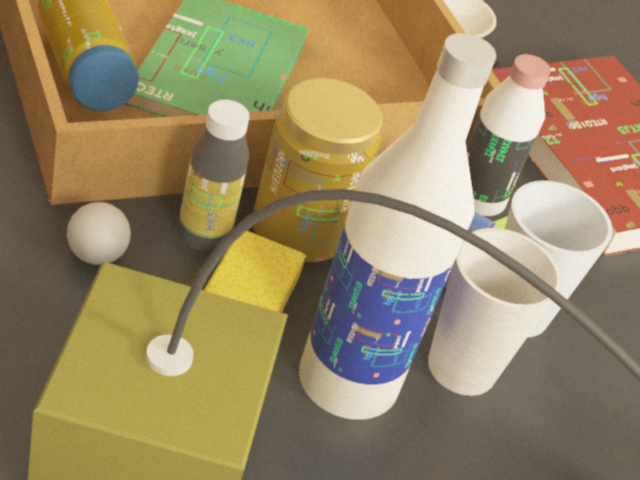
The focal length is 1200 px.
1. In this picture, how far from the camera is the jar at column 90, row 52?
96.6 cm
2. In this picture, how far from the camera is the book at column 217, row 60?
109.4 cm
3. In this picture, how far from the camera is the bottle at column 397, row 247?
73.9 cm
